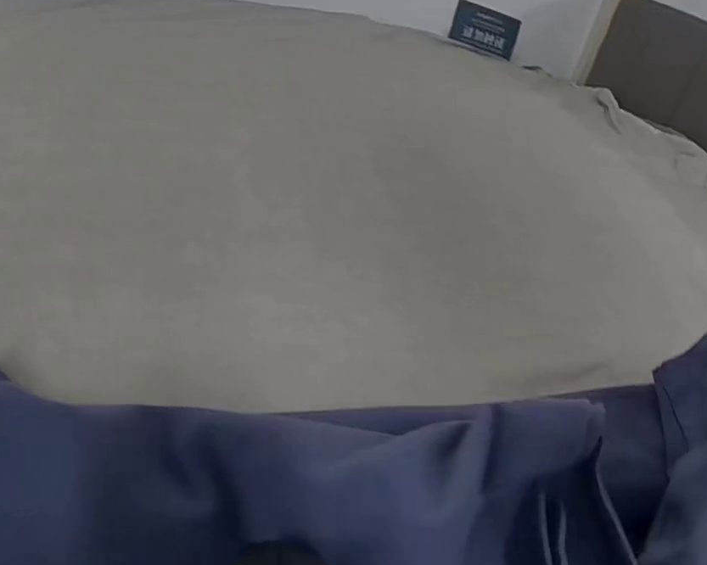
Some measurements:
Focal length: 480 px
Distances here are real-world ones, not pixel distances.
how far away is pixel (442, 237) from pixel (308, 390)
14.1 centimetres
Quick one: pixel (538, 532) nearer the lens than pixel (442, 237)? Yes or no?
yes
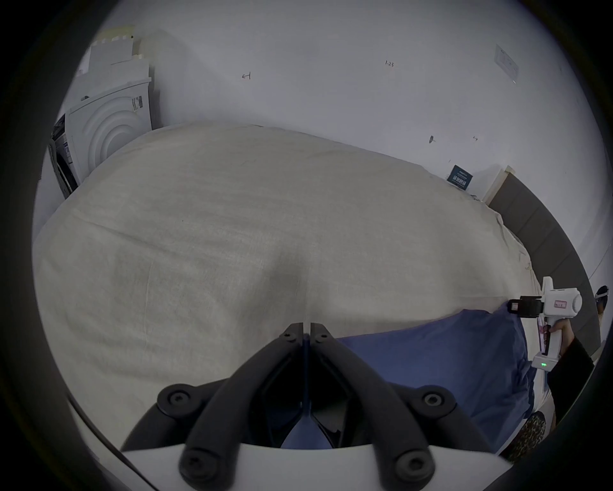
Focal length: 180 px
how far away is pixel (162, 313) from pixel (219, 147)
50.4 centimetres
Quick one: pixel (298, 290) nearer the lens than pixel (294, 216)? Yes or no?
yes
